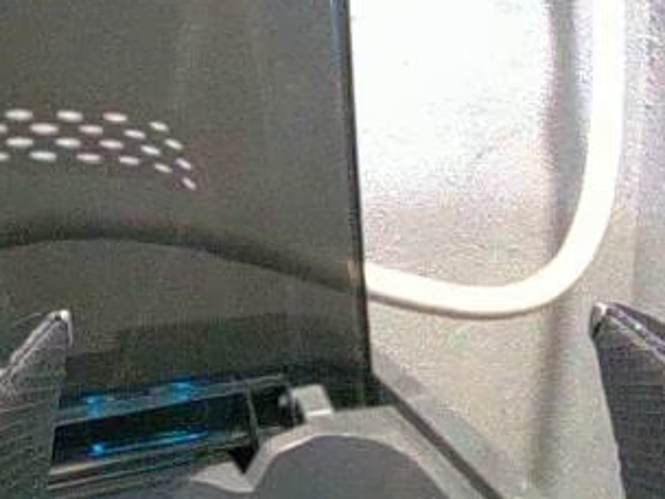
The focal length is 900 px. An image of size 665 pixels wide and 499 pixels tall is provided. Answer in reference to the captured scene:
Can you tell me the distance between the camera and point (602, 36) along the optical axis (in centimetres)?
64.5

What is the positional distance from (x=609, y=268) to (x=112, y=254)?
46.2 cm

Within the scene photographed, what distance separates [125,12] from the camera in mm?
330

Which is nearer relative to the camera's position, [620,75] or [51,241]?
[51,241]

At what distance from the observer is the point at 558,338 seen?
71.8cm

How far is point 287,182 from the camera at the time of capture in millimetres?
379

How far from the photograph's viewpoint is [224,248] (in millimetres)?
378

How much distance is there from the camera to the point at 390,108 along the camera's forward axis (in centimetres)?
61.1

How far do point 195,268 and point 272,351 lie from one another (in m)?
0.06

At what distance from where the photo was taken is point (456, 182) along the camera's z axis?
64.7cm

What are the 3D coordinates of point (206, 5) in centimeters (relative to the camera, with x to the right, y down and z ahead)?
(-5.0, -9.6, 34.2)

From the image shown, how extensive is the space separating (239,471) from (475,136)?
34.4 centimetres

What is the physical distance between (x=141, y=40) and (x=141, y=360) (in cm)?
13.5

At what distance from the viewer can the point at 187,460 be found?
37.0 centimetres

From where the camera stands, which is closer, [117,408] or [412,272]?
[117,408]

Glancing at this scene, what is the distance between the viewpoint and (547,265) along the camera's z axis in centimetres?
68.4

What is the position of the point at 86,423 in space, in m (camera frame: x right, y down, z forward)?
(-0.100, 0.071, 0.353)

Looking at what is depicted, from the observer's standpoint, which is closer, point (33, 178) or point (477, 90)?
point (33, 178)

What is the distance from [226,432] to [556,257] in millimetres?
375

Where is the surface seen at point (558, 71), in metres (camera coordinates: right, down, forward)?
(0.157, -0.126, 0.646)

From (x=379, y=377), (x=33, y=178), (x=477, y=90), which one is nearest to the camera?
(x=33, y=178)

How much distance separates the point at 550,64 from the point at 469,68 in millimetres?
62

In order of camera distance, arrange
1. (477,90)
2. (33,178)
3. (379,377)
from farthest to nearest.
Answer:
(477,90), (379,377), (33,178)
